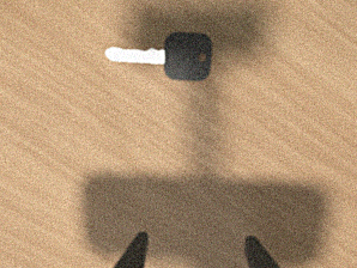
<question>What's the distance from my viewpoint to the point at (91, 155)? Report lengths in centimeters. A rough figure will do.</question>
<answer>17 centimeters.</answer>
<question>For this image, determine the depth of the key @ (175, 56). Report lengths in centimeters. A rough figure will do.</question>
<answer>14 centimeters.</answer>
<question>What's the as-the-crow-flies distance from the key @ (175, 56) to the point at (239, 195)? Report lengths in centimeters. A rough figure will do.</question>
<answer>9 centimeters.</answer>
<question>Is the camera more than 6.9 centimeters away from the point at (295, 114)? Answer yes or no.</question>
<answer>Yes.</answer>
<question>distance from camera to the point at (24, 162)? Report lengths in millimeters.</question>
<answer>170 millimeters.</answer>
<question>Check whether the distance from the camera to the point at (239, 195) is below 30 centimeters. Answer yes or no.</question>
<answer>Yes.</answer>
